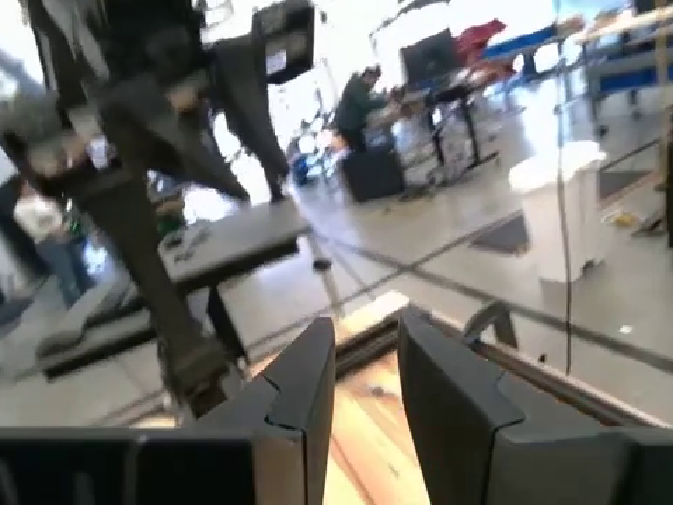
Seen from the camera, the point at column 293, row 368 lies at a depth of 77 mm.
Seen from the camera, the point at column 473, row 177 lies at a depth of 4617 mm.
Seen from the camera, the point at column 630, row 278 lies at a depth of 2172 mm.
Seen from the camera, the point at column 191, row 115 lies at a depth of 263 mm.
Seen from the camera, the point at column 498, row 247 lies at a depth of 2956 mm.
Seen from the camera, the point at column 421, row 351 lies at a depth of 91 mm.
